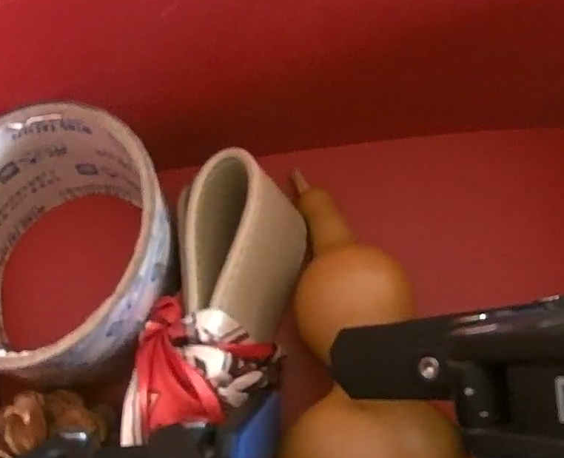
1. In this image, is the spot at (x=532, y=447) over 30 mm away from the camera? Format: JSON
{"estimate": true}
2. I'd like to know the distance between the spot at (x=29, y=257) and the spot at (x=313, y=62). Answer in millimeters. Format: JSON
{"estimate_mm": 127}
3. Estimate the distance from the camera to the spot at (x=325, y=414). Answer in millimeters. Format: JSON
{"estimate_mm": 118}
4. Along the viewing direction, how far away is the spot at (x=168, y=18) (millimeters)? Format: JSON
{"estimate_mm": 138}
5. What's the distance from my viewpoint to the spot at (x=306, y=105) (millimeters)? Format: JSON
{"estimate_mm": 189}
